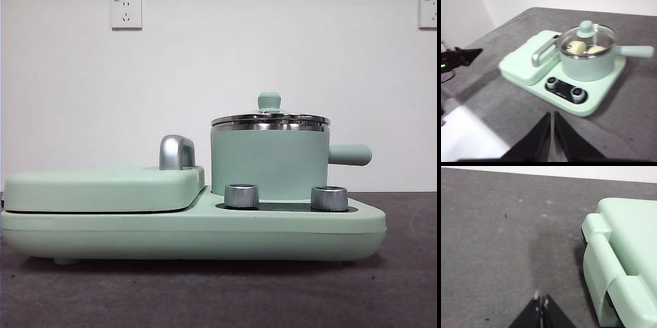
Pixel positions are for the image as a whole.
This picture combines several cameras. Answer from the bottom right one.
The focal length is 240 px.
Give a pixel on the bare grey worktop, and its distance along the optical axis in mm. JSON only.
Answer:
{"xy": [464, 251], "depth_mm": 341}

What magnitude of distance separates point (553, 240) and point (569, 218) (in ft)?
0.307

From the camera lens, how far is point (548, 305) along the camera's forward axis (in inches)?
4.18

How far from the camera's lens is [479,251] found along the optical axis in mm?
344

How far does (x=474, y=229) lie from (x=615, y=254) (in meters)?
0.239

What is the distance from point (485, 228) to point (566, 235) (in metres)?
0.139

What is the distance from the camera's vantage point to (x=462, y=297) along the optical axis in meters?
0.269

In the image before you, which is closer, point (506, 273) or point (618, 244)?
point (618, 244)

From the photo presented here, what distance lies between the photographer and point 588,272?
0.280m

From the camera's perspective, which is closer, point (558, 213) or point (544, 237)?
point (544, 237)

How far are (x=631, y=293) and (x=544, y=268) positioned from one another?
0.507 feet

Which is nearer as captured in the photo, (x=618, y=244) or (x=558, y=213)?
(x=618, y=244)

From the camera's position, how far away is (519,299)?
0.278 m

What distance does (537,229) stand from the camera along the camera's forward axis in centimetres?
42.0

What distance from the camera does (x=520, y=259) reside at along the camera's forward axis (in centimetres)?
34.2

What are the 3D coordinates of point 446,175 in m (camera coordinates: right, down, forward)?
(-0.260, -0.183, 0.599)

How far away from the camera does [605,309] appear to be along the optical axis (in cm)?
23.5

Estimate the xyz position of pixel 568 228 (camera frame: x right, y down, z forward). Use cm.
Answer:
(3.6, -3.5, 43.7)
